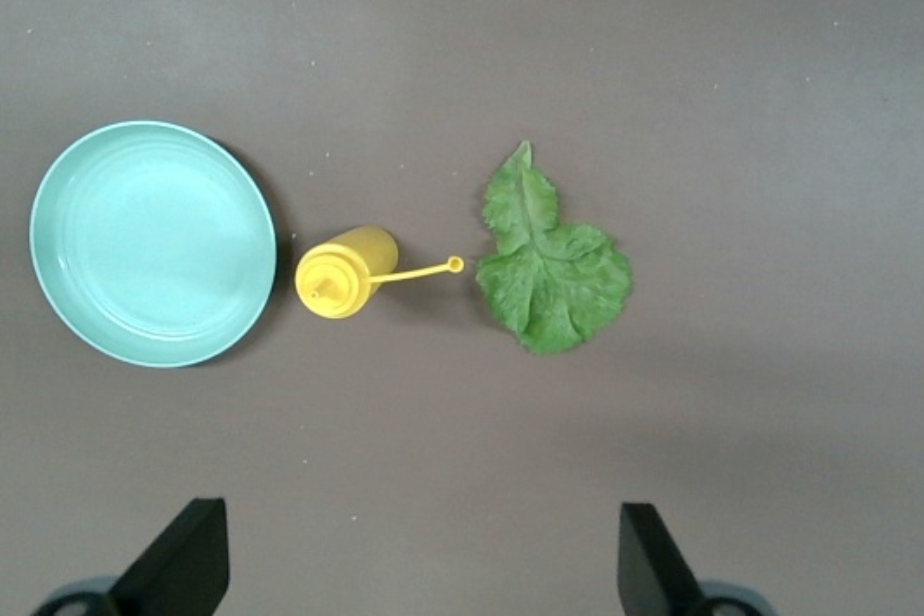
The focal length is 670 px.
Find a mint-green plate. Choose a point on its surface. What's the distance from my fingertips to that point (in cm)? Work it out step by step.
Where the fingertips would meet: at (429, 518), depth ~ 16.4 cm
Mint-green plate: at (151, 227), depth ~ 54.8 cm
Forward = object depth - fingertip depth = 54.8 - 16.4 = 38.4 cm
Right of the fingertips ~ -25.4 cm
Down from the fingertips ~ -9.8 cm
Straight-line distance = sqrt(forward**2 + right**2 + down**2) = sqrt(38.4**2 + (-25.4)**2 + (-9.8)**2) = 47.1 cm
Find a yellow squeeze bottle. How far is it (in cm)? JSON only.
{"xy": [343, 270], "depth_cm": 40.3}
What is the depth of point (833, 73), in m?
0.521
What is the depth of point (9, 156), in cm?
54.6
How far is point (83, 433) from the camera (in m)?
0.585
